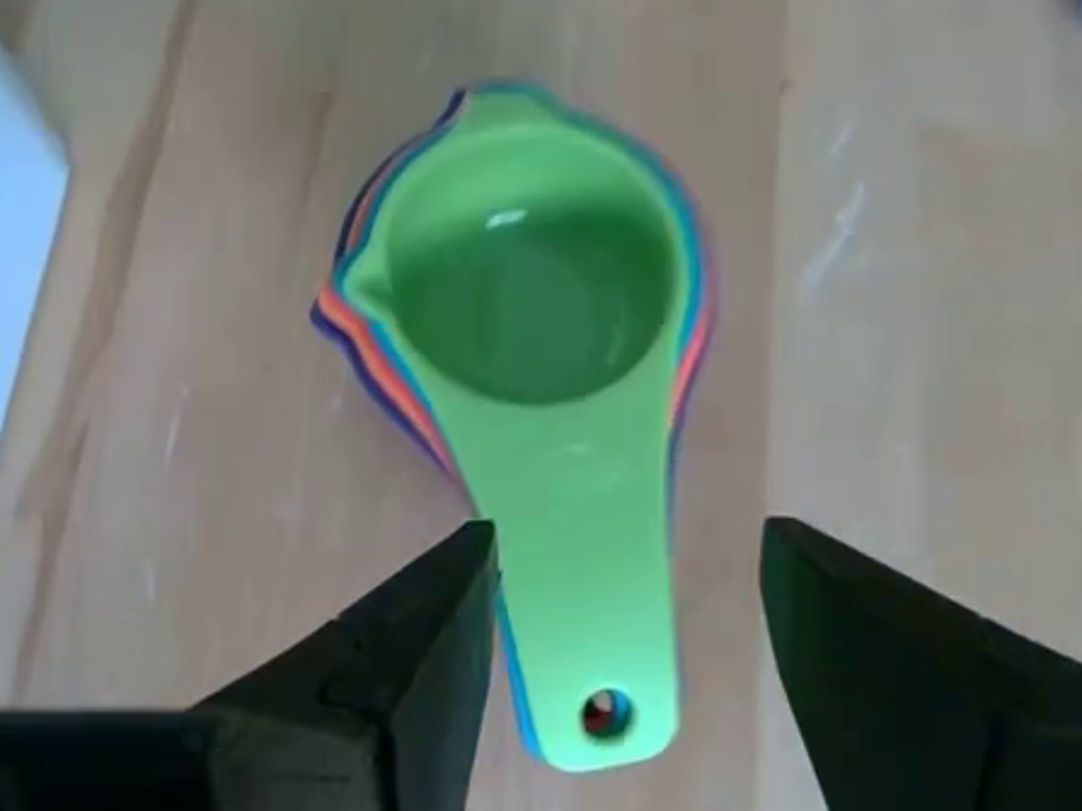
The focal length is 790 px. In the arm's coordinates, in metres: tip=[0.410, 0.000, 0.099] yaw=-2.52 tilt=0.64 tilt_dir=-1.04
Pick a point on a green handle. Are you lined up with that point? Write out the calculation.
Green handle: at (596, 630)
Going straight down, the gripper lands at: (592, 573)
Offset right in the picture: about 0.001 m
Offset up in the picture: about -0.011 m
Picture right, in the arm's axes = (cos(yaw), sin(yaw)) = (cos(-2.52), sin(-2.52)) = (-0.813, -0.582)
Picture up, in the arm's axes = (-sin(yaw), cos(yaw)) = (0.582, -0.813)
Move = offset right * picture right + offset up * picture up = 0.001 * (-0.813, -0.582) + (-0.011) * (0.582, -0.813) = (-0.007, 0.008) m
New position = tip + move = (0.410, 0.000) + (-0.007, 0.008) = (0.403, 0.008) m
Length of the move = sqrt((-0.007)^2 + 0.008^2) = 0.011 m
Lined up (within 0.02 m)? 0.011 < 0.02, so yes
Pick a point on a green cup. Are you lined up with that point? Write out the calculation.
Green cup: at (524, 291)
Going straight down, the gripper lands at: (592, 573)
Offset right in the picture: about -0.013 m
Offset up in the picture: about 0.064 m
Picture right, in the arm's axes = (cos(yaw), sin(yaw)) = (cos(-2.52), sin(-2.52)) = (-0.813, -0.582)
Picture up, in the arm's axes = (-sin(yaw), cos(yaw)) = (0.582, -0.813)
Move = offset right * picture right + offset up * picture up = -0.013 * (-0.813, -0.582) + 0.064 * (0.582, -0.813) = (0.048, -0.044) m
New position = tip + move = (0.410, 0.000) + (0.048, -0.044) = (0.458, -0.044) m
Length of the move = sqrt(0.048^2 + (-0.044)^2) = 0.065 m
Lined up (within 0.02 m)? 0.065 >= 0.02, so no
